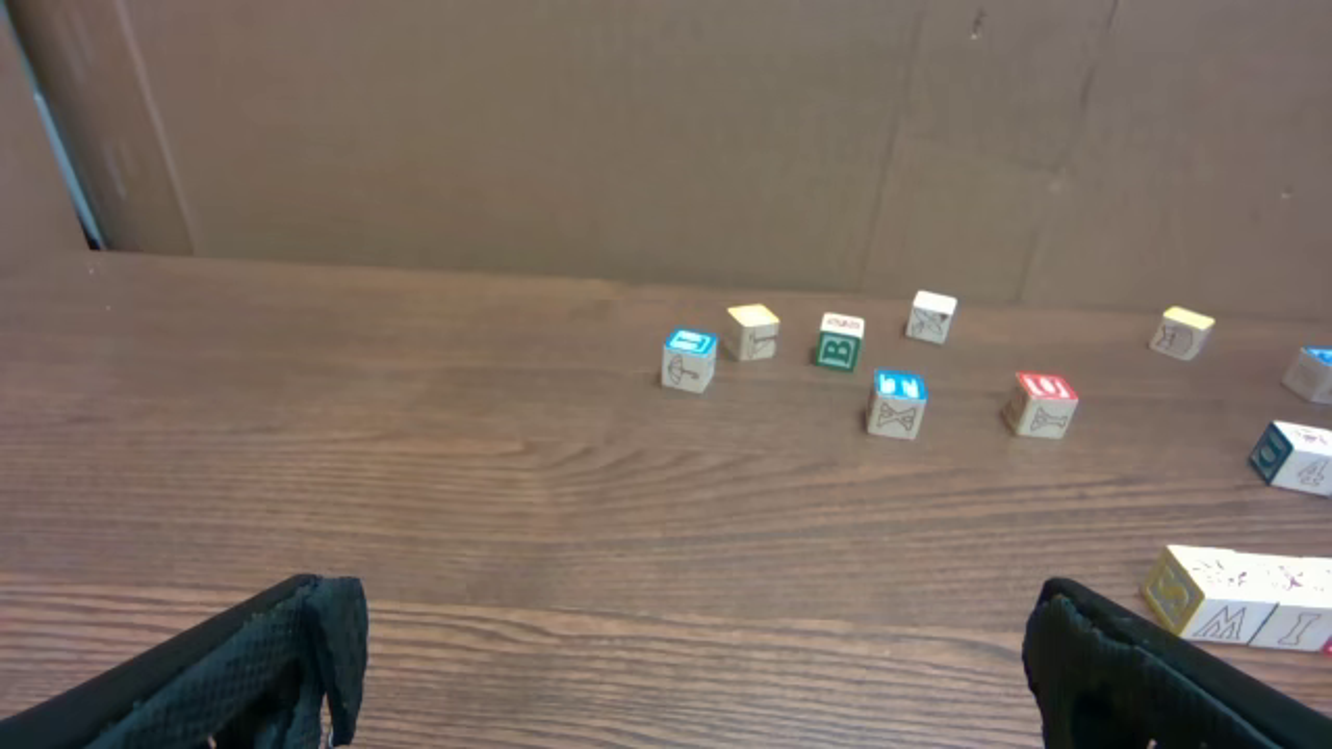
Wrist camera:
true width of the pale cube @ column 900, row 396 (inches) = 1.3
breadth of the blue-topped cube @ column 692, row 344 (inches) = 1.3
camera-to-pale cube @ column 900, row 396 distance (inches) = 16.1
